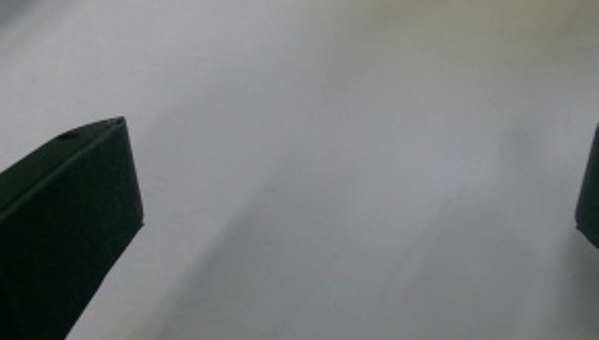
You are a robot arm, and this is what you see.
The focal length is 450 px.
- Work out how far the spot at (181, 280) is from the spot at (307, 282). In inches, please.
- 1.3 in
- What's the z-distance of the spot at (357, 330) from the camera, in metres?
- 0.108 m
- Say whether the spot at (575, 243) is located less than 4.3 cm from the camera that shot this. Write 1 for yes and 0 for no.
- 0
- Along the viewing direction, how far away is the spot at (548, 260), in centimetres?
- 10.6 cm
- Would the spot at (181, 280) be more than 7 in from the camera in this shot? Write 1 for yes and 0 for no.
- 0
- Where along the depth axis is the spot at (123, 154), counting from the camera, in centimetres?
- 8.8 cm
